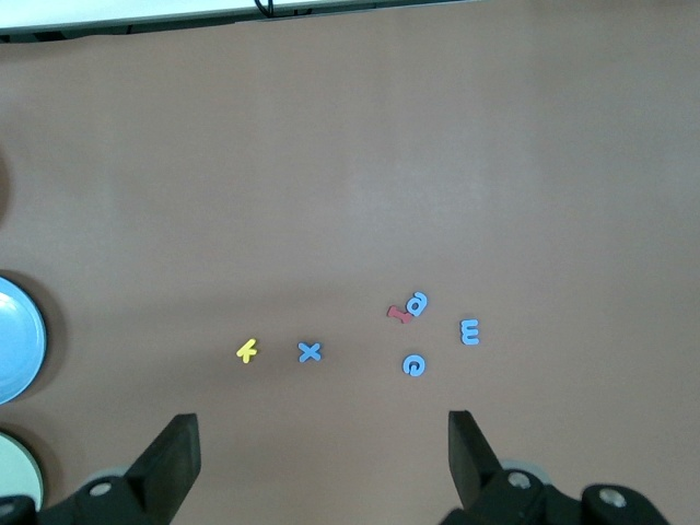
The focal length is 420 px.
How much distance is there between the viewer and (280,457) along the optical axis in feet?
2.083

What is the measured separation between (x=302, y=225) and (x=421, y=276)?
0.189 meters

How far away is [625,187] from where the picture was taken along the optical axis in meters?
0.615

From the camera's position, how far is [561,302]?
62.3cm

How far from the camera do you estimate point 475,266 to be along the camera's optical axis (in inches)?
24.41

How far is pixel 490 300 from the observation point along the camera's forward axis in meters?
0.623

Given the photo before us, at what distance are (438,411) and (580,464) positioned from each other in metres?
0.234

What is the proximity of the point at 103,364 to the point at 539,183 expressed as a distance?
698 millimetres

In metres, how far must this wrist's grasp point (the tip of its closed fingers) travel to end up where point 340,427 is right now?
0.504

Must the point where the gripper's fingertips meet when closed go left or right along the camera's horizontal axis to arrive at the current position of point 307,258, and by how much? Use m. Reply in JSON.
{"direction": "left", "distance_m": 0.054}

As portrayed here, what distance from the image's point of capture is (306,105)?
0.606 meters

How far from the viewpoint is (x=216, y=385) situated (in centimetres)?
62.8

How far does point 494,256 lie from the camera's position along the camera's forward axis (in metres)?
0.619

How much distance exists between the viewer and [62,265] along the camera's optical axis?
0.617 meters

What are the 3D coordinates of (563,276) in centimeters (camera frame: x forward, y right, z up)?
(62.1, 31.2, -1.8)

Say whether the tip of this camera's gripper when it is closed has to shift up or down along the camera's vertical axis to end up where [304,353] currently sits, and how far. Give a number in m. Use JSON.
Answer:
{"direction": "down", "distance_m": 0.072}

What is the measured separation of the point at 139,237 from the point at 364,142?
356 millimetres

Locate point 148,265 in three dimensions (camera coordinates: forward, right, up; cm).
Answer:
(61.8, -29.9, -0.1)

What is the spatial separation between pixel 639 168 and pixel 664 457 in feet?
1.436

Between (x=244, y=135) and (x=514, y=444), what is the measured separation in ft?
2.000

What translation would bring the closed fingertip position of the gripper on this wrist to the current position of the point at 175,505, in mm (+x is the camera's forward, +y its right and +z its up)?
(-37, -43, -13)

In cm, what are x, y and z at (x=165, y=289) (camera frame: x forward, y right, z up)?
(62.0, -27.4, -3.7)
